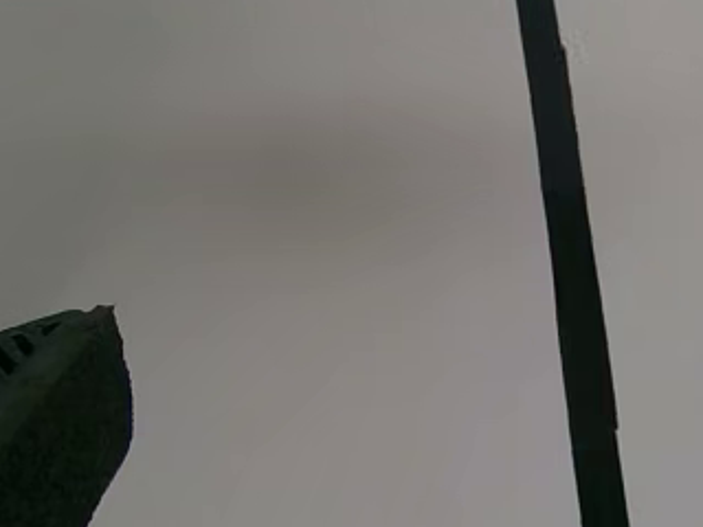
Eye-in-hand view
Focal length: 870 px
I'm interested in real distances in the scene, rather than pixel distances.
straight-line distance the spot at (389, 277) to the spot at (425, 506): 0.10 meters
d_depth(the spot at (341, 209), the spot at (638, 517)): 0.06 meters
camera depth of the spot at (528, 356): 0.35 meters
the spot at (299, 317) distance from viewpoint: 0.37 meters
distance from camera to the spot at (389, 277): 0.37 meters
